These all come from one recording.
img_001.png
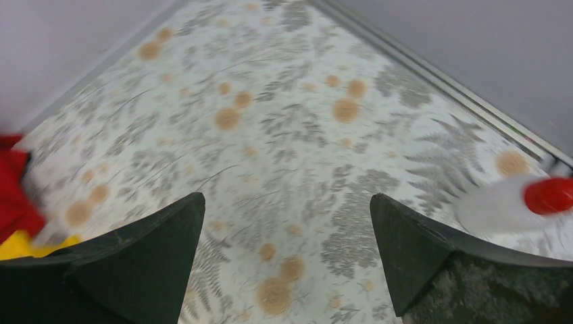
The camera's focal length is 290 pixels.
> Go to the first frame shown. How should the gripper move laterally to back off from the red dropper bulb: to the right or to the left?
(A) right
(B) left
B
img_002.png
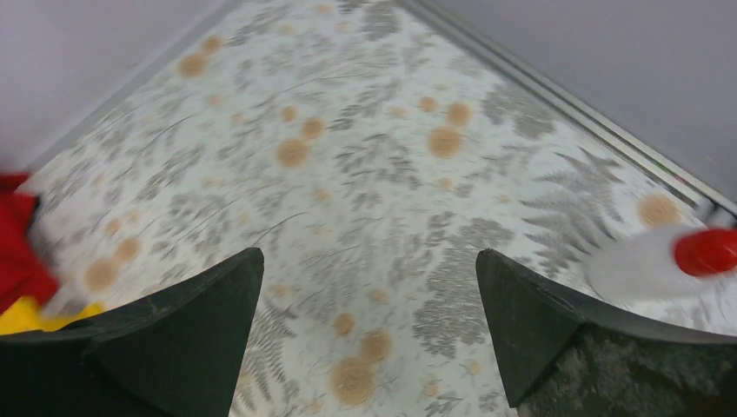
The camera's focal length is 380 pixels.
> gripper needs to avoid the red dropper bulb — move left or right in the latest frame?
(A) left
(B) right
A
